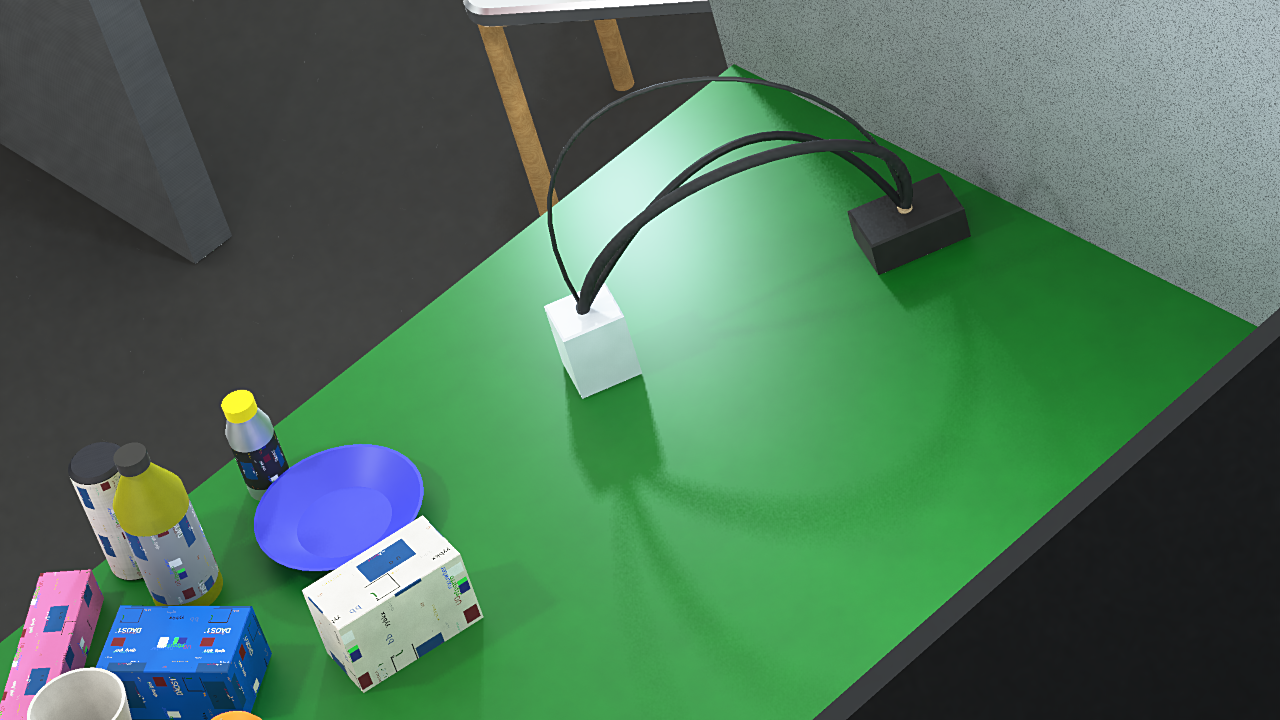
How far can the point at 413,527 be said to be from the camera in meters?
3.77

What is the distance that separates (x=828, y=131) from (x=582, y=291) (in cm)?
38.7

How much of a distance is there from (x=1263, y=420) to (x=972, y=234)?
0.82 meters

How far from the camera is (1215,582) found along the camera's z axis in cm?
326.3

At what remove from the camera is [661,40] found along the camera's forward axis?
5849 mm

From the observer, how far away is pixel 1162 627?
3.24m

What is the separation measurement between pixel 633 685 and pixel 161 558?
1.492 feet

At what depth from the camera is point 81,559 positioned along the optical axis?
17.575 feet

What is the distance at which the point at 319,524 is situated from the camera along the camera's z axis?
12.850 ft

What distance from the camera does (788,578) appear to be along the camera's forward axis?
3.73 m

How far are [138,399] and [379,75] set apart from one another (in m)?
0.65

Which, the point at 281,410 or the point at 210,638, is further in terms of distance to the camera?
the point at 281,410

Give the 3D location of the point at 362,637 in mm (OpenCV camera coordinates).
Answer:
(-240, 240, 3718)

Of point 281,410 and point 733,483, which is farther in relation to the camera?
point 281,410

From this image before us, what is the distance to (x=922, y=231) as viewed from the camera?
3.98m

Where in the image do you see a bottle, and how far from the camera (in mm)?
(163, 532), 3807 mm

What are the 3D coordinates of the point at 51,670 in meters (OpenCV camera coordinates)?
(-0.521, 0.275, 3.806)
